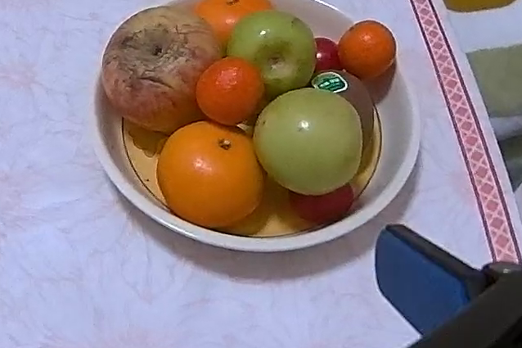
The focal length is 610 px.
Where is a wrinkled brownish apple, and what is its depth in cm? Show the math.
Location: (158, 66)
Opposite edges: (140, 129), (178, 4)
Apparent size = √((178 − 140)² + (129 − 4)²) = 131 px
Real size ≈ 7.7 cm
Distance = focal length × real size ÷ apparent size = 610 × 7.7 ÷ 131 = 35.9 cm
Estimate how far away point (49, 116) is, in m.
0.397
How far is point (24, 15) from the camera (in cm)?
46.2
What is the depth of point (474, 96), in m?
0.397
